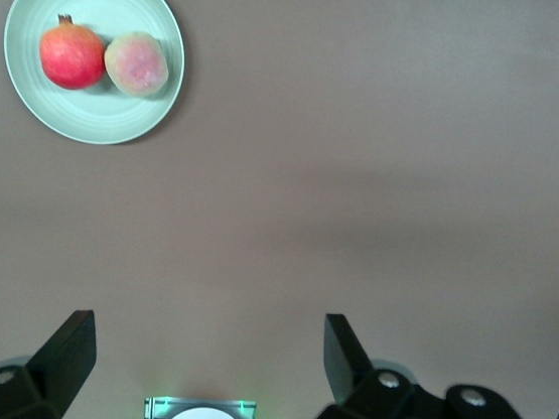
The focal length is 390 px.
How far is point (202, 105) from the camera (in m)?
0.543
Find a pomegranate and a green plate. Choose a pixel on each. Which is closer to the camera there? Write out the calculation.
Pomegranate: at (73, 54), depth ≈ 46.1 cm
Green plate: at (97, 117), depth ≈ 53.5 cm
Comparison: 46.1 < 53.5
Closer: pomegranate
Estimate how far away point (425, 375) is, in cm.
67.8
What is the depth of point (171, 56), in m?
0.512
